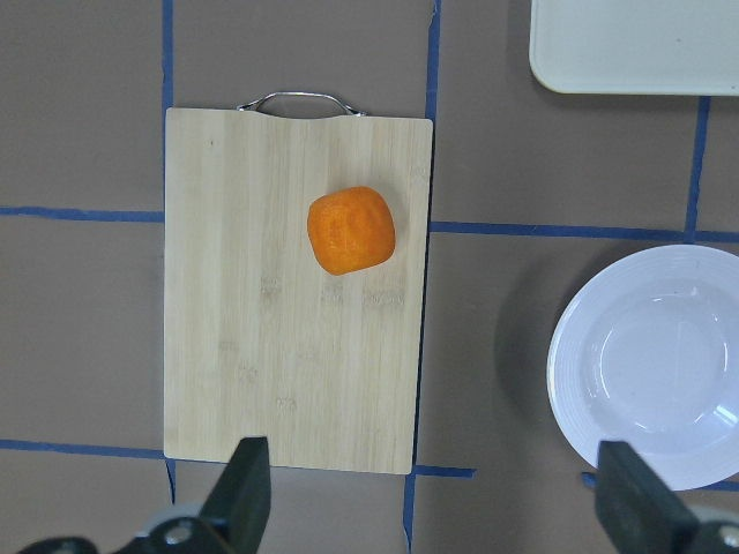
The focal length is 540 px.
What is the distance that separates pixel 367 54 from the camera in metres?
0.477

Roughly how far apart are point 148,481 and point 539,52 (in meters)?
0.552

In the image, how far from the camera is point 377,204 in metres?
0.435

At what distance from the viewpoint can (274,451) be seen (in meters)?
0.515

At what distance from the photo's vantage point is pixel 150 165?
496mm

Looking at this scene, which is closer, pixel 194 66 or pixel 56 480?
pixel 194 66

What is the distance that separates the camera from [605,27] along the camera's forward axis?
46.2 centimetres

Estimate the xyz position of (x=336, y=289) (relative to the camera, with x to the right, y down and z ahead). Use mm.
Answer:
(-33, 9, 495)

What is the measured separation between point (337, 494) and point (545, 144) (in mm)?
387

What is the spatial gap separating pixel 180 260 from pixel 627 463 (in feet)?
1.456

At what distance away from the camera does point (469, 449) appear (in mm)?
519

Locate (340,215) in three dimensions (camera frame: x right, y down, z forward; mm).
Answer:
(-26, -51, 423)

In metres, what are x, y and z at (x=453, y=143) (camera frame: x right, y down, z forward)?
(0.073, -0.123, 0.483)

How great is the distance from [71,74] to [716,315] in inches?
24.64

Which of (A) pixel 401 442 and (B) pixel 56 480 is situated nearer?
(A) pixel 401 442

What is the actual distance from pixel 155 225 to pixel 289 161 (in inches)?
5.59

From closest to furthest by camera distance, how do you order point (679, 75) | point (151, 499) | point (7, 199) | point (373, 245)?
point (373, 245)
point (679, 75)
point (7, 199)
point (151, 499)

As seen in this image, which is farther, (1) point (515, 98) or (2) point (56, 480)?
(2) point (56, 480)

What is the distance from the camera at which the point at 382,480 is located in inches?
20.71

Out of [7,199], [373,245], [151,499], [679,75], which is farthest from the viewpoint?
[151,499]

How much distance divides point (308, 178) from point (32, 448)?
39.3 centimetres

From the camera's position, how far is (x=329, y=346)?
501 mm

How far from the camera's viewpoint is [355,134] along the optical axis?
0.480m
